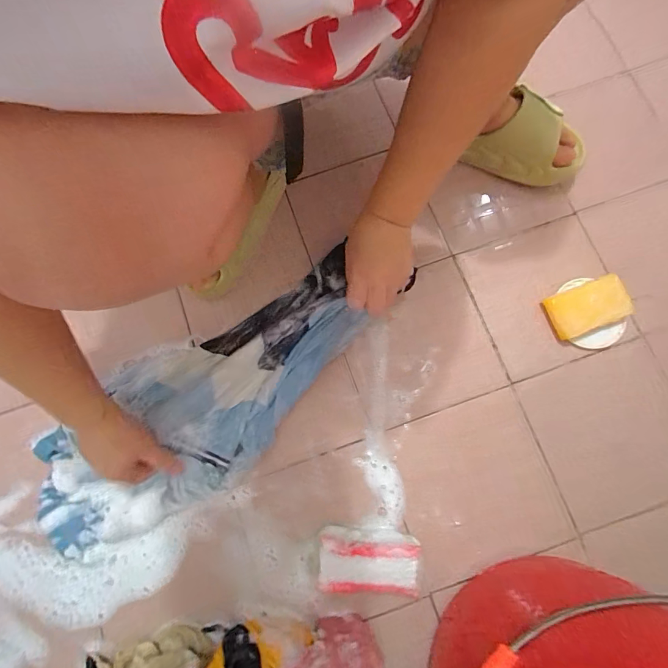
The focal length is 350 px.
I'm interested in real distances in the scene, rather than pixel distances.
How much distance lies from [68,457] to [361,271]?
446 mm

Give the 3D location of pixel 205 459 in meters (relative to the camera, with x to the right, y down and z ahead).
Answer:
(-0.168, 0.164, 0.461)

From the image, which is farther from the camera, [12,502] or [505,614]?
[12,502]

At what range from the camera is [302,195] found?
54.8cm

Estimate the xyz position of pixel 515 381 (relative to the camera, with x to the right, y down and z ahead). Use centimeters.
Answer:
(25.1, 6.6, 48.8)

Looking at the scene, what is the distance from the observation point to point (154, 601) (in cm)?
44.2

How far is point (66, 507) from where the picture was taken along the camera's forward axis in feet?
1.51

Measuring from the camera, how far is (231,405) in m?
0.46

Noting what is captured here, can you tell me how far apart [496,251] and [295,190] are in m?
0.32

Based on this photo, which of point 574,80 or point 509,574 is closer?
point 509,574

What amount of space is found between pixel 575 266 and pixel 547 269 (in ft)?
0.12

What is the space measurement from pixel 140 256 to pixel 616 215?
0.71 metres

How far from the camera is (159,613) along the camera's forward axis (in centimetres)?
43.9

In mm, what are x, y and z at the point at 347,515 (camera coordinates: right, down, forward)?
(17, 237, 458)

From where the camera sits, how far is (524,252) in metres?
0.53

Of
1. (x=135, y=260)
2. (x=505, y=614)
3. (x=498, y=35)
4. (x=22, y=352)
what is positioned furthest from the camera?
(x=505, y=614)

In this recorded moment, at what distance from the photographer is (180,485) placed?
46.4cm

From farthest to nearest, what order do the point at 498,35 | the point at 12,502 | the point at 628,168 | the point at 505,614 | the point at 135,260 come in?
the point at 628,168
the point at 12,502
the point at 505,614
the point at 498,35
the point at 135,260

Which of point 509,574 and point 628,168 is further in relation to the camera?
point 628,168

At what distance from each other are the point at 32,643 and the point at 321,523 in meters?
0.38

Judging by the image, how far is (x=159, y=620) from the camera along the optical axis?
0.44m

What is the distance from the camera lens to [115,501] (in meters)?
0.45

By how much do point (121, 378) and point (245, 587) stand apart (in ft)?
1.06
